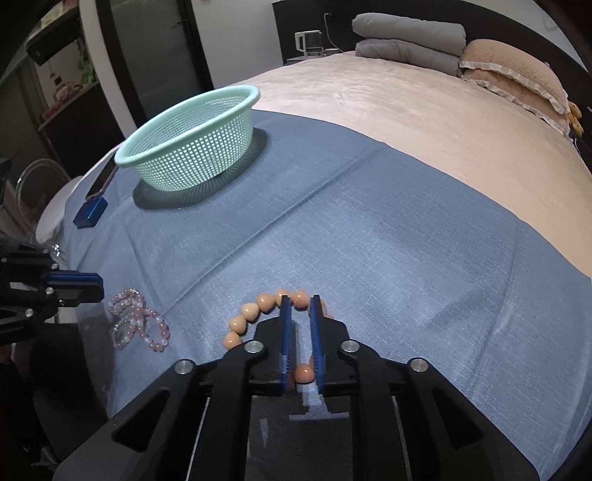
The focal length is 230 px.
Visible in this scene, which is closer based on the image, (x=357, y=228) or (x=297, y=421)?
(x=297, y=421)

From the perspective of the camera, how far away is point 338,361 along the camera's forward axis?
74mm

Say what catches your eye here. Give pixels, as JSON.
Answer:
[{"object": "peach round-bead bracelet", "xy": [255, 315]}]

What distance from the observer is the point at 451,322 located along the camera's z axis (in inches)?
4.79

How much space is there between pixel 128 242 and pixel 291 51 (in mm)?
2274

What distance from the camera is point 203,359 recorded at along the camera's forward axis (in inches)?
5.08

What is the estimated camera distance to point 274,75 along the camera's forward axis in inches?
25.66

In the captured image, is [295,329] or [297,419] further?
[295,329]

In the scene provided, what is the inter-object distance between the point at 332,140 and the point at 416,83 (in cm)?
49.7

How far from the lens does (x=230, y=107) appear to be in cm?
29.4

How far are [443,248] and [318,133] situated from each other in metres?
0.213

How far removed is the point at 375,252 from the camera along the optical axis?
0.163 meters

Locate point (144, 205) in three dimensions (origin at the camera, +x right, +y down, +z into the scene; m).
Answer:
(-0.194, -0.052, 0.243)

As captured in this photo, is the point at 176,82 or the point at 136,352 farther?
the point at 176,82

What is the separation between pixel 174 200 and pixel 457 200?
30.6cm

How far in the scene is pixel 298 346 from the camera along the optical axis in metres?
0.130

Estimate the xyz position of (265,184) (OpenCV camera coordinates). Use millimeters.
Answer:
(-31, -64, 226)

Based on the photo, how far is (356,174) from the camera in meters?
0.217
